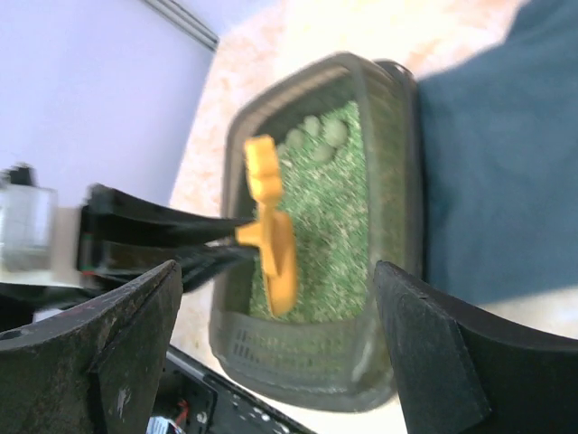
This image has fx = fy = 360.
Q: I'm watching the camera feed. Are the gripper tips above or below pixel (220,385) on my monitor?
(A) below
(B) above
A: B
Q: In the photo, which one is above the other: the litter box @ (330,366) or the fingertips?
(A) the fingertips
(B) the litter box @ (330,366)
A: A
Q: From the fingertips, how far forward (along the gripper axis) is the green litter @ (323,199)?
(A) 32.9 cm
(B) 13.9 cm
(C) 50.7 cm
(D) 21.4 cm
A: D
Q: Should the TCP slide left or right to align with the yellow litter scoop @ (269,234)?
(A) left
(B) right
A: A
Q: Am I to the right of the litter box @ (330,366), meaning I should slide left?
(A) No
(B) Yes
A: A
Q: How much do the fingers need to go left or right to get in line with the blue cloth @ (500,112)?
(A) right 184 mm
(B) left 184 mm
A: A
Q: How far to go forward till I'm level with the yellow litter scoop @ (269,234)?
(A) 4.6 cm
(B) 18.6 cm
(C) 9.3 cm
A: C
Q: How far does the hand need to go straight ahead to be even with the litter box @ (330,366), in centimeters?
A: 1.6 cm
